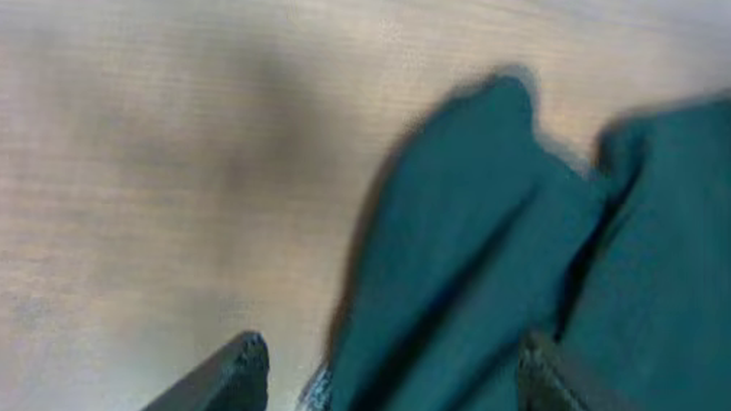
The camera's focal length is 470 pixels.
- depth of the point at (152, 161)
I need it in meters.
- around 0.260 m
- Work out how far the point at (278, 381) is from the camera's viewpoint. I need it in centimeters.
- around 24.3 cm
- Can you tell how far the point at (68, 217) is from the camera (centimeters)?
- around 24.1 cm
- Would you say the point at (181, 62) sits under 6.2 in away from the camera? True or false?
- false
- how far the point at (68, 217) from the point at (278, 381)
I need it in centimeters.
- around 13.4 cm
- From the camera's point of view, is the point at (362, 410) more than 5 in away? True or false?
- true
